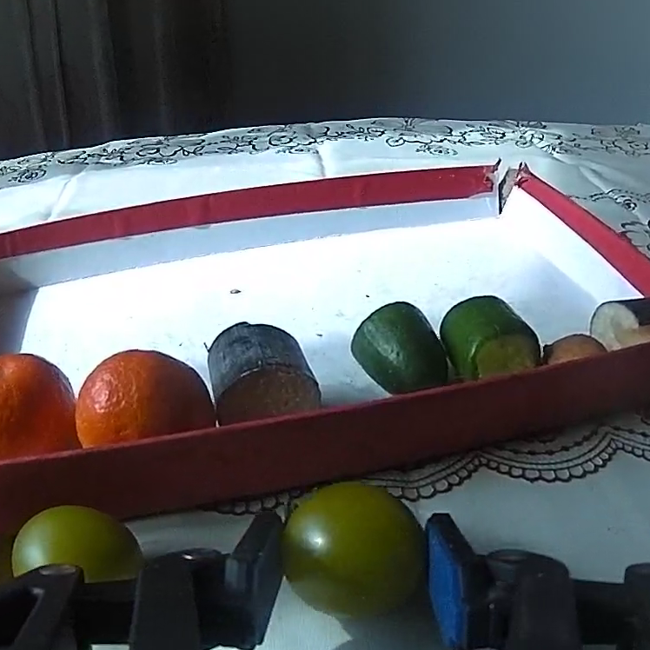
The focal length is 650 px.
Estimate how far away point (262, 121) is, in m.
1.270
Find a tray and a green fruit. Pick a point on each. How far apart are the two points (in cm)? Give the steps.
Tray: pixel (309, 255), depth ≈ 33.7 cm
Green fruit: pixel (353, 541), depth ≈ 15.1 cm
Gap in the image plane ≈ 10.3 cm
Depth gap = 33.7 - 15.1 = 18.6 cm
Total distance = √(gap in the image plane² + depth gap²) = √(10.3² + 18.6²) = 21.3 cm
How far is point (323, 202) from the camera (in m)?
0.348
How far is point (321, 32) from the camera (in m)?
1.148
